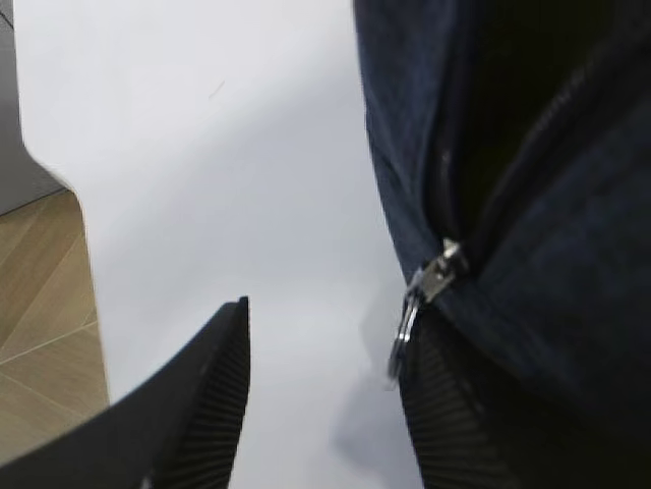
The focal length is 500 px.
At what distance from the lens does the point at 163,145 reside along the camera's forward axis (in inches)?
9.34

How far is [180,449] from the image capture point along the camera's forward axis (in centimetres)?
6.7

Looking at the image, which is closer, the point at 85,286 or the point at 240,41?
the point at 240,41

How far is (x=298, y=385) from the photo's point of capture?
0.566 feet

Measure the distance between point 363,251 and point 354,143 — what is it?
0.05 metres

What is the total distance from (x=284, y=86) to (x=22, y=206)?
1225mm

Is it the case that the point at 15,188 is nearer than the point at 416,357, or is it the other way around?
the point at 416,357

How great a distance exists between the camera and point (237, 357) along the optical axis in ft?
0.34

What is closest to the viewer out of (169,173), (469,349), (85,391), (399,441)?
(469,349)

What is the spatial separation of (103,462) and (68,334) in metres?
1.11

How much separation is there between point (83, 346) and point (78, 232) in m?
0.28

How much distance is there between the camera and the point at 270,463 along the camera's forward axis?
162 mm

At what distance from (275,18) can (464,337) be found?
0.22 metres

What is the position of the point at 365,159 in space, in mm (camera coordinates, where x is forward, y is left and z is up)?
(213, -16, 28)

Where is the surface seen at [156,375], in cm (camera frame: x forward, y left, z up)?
(8.4, 2.9, -2.5)

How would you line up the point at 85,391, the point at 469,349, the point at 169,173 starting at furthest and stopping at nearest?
the point at 85,391 → the point at 169,173 → the point at 469,349

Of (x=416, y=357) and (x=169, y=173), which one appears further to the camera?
(x=169, y=173)

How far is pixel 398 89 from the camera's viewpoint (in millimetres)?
79

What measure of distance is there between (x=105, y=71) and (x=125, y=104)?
3.1 centimetres

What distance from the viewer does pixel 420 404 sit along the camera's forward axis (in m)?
0.10

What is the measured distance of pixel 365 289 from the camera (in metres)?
0.18

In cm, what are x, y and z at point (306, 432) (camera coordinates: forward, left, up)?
(16.5, 0.7, -6.8)

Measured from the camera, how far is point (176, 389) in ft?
0.26
